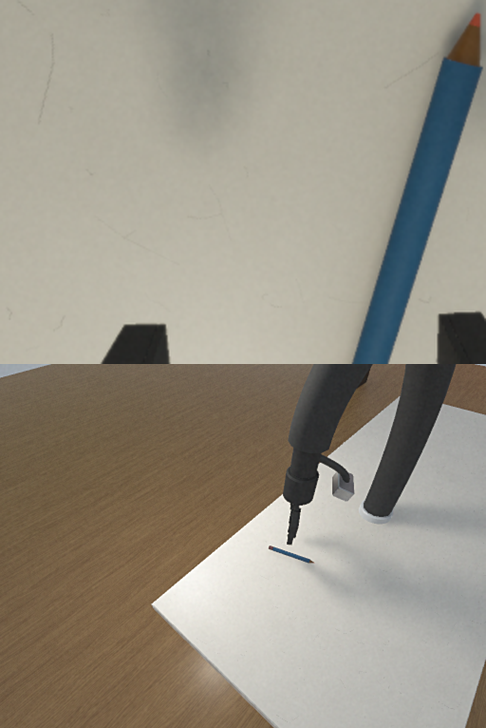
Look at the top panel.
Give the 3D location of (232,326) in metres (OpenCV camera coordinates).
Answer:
(-0.003, 0.045, 0.214)

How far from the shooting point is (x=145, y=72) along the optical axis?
0.193m

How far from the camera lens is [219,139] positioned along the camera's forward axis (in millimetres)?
197

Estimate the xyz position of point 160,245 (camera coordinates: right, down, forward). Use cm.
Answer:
(-2.4, 1.9, 20.7)

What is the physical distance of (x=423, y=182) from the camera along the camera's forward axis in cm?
18.7

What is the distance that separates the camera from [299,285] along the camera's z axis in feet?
0.684

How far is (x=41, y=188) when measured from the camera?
20.4 cm

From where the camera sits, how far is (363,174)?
0.648 feet

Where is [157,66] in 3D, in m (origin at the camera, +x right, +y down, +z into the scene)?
(-0.023, -0.031, 0.192)

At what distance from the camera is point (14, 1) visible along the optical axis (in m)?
0.190

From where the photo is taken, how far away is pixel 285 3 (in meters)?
0.186

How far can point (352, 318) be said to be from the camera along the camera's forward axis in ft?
0.692
